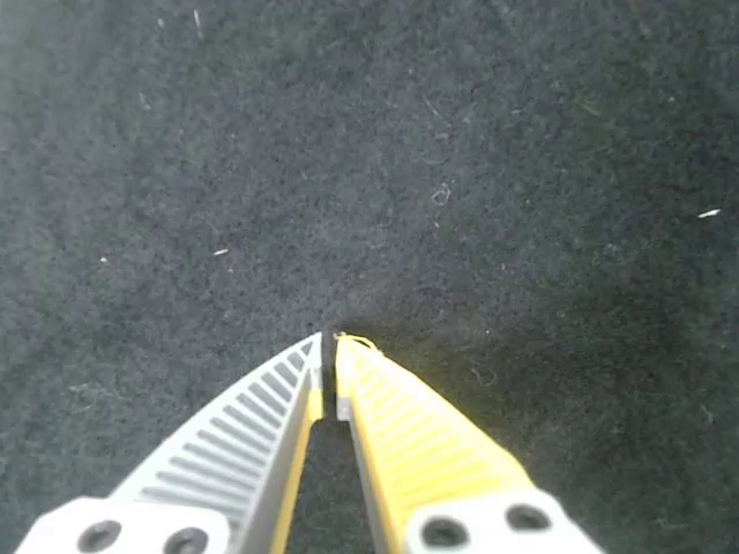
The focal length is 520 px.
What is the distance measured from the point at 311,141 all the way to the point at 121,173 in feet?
0.15

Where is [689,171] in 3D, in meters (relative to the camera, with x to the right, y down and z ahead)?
(0.080, -0.024, 0.127)

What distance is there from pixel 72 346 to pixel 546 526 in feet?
0.37

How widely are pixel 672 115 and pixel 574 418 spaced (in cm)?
7.8

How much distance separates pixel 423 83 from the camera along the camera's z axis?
0.12 m

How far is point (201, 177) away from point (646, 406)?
4.92 inches

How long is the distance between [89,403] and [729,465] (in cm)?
16.6

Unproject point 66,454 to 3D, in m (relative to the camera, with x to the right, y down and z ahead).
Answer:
(-0.073, 0.046, 0.133)

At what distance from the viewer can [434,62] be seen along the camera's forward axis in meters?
0.12

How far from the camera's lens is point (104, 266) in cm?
12.6

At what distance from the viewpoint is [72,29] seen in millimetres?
118

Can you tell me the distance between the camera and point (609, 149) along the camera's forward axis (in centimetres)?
12.6

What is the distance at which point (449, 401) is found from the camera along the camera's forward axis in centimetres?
13.3

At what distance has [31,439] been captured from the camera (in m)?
0.13

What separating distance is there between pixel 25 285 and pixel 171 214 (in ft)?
0.13

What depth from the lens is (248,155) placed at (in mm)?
124

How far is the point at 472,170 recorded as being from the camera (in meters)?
0.12

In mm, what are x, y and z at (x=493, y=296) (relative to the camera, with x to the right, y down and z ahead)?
(34, 6, 130)
